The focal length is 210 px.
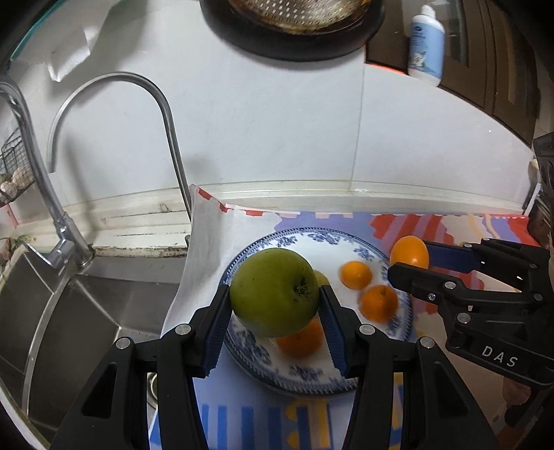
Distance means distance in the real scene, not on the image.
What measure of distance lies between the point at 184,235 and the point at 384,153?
0.339 metres

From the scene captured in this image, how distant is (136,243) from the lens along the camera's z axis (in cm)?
30.7

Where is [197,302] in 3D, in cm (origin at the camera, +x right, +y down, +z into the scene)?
(-8.3, 7.2, 21.0)

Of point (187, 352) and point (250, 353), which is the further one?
point (250, 353)

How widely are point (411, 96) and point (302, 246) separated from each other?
0.280 metres

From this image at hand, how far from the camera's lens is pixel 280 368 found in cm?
16.0

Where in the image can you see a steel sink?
[52,311]

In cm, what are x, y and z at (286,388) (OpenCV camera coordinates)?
(1.0, 12.6, 14.3)

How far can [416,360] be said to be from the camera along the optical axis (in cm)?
5.5

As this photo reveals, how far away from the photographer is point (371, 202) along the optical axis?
1.051ft

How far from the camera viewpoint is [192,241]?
8.44 inches

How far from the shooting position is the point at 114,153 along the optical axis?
258 mm

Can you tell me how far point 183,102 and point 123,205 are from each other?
0.721ft

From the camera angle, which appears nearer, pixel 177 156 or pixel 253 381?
pixel 253 381

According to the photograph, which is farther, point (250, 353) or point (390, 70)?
point (390, 70)

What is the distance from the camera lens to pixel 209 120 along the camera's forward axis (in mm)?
247

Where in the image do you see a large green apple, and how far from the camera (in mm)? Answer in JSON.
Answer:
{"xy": [273, 293], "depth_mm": 94}

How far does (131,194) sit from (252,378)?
13.60 inches

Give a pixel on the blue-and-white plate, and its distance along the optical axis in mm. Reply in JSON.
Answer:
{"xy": [301, 238], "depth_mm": 289}

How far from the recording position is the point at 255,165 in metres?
0.296
